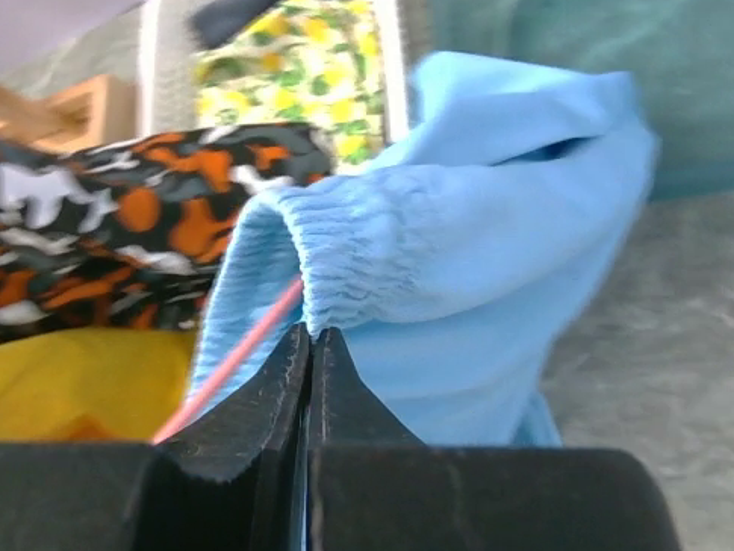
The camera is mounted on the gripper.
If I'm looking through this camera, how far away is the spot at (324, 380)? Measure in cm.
10.3 cm.
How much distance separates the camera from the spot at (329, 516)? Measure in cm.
3.1 cm.
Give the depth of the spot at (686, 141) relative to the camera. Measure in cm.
39.0 cm.
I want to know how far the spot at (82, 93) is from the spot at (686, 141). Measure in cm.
57.2 cm.
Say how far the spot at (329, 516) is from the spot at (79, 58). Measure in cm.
83.1 cm.
